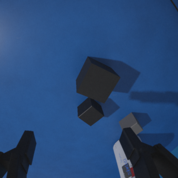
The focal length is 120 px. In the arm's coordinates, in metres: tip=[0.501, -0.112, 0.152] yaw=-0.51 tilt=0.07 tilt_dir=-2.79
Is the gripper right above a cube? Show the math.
Cube: at (96, 80)
Spot straight below the gripper: (76, 85)
Error right in the image ≈ 0.023 m
Error up in the image ≈ 0.028 m
Image right, in the arm's axes = (cos(yaw), sin(yaw)) = (cos(-0.51), sin(-0.51)) = (0.873, -0.488)
Image up, in the arm's axes = (-sin(yaw), cos(yaw)) = (0.488, 0.873)
Move = error right × image right + error up × image up = 0.023 × (0.873, -0.488) + 0.028 × (0.488, 0.873) = (0.034, 0.013) m
Target = tip + move = (0.501, -0.112) + (0.034, 0.013) = (0.535, -0.099) m
Length of the move = √(0.034² + 0.013²) = 0.036 m
Lined up (within 0.02 m)? 0.036 ≥ 0.02, so no
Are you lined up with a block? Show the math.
Block: at (90, 111)
Spot straight below the gripper: (76, 85)
Error right in the image ≈ 0.022 m
Error up in the image ≈ -0.029 m
Image right, in the arm's axes = (cos(yaw), sin(yaw)) = (cos(-0.51), sin(-0.51)) = (0.873, -0.488)
Image up, in the arm's axes = (-sin(yaw), cos(yaw)) = (0.488, 0.873)
Move = error right × image right + error up × image up = 0.022 × (0.873, -0.488) + (-0.029) × (0.488, 0.873) = (0.005, -0.036) m
Target = tip + move = (0.501, -0.112) + (0.005, -0.036) = (0.506, -0.148) m
Length of the move = √(0.005² + (-0.036)²) = 0.036 m
Lined up (within 0.02 m)? 0.036 ≥ 0.02, so no
